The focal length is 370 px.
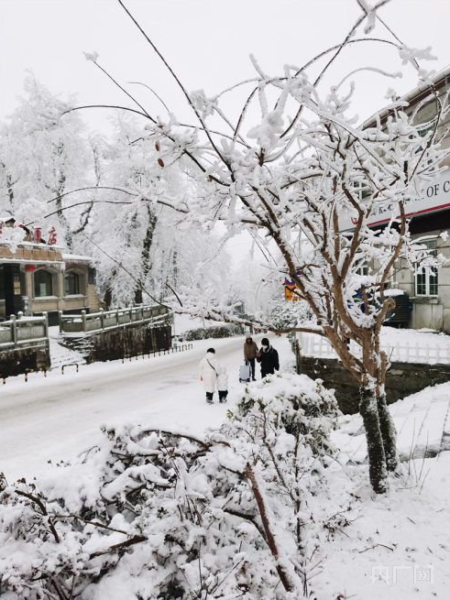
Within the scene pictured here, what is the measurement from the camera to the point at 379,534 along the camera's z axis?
3186mm

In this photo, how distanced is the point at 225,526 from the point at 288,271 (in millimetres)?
2404

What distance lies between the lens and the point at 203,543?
9.37 feet

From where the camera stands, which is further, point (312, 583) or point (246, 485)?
point (246, 485)

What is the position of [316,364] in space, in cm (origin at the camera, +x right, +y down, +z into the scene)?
(259, 181, 1052)

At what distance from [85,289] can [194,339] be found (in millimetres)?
10340

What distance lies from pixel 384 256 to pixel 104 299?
101 feet

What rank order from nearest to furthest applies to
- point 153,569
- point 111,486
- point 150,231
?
point 153,569
point 111,486
point 150,231

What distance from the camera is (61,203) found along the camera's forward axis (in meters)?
30.0

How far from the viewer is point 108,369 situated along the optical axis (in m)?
17.8

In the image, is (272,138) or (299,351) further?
(299,351)

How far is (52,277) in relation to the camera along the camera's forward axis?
95.1 ft

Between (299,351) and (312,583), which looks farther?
(299,351)

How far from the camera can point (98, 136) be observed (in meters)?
32.6

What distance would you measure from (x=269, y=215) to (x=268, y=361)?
8.59m

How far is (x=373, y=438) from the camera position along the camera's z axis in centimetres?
381

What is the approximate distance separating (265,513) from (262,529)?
322 mm

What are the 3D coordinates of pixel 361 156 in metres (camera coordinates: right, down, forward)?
(1.14, -1.20, 3.11)

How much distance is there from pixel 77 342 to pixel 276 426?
1778 centimetres

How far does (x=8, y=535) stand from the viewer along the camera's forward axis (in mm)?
2590

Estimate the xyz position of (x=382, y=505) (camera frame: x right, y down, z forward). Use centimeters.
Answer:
(152, 198, 360)

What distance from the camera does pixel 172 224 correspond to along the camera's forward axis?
3.33 m

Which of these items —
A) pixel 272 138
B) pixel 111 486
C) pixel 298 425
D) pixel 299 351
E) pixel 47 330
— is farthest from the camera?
pixel 47 330
